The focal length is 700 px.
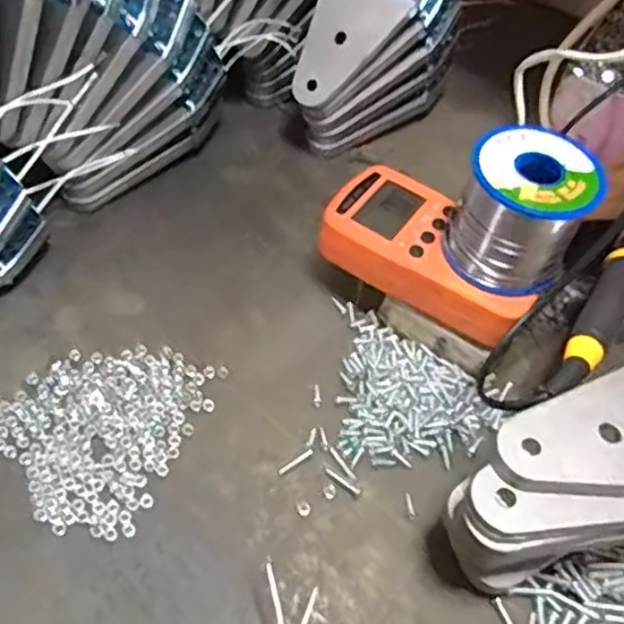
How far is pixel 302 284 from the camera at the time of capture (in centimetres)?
46.1

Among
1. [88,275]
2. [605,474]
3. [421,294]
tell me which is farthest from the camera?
[88,275]

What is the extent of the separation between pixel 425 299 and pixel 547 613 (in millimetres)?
171

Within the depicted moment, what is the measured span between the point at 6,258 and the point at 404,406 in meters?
0.254

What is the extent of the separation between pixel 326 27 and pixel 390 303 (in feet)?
0.664

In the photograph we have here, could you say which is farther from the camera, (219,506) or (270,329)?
(270,329)

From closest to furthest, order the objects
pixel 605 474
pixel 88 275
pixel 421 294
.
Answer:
pixel 605 474 → pixel 421 294 → pixel 88 275

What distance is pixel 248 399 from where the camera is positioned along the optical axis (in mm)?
409

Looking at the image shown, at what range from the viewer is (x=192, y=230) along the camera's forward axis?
0.476 m

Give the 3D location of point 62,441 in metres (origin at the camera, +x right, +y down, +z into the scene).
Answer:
(-0.137, 0.071, 0.377)

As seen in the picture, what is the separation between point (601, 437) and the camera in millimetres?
305

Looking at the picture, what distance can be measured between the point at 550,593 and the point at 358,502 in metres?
0.104

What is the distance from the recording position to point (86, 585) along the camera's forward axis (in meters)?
0.336

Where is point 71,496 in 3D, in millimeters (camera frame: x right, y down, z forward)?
(-125, 96, 358)

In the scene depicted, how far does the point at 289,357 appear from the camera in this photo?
42.8 centimetres

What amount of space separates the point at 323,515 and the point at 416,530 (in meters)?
0.050

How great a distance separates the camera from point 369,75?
501mm

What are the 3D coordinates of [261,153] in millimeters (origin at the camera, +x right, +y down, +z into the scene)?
(-38, -121, 534)

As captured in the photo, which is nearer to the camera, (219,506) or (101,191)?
(219,506)

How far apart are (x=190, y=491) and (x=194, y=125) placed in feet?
0.859

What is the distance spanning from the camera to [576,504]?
0.976 feet

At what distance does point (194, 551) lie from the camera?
13.82 inches
